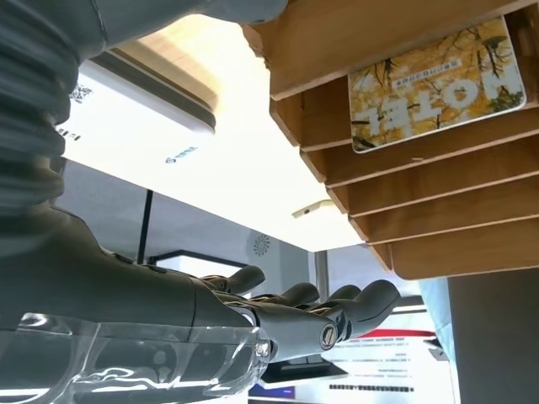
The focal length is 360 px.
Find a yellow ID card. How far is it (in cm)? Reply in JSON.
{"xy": [438, 87], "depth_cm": 11.8}
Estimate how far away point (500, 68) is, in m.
0.110
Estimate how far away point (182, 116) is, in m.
0.258
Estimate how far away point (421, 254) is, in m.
0.220
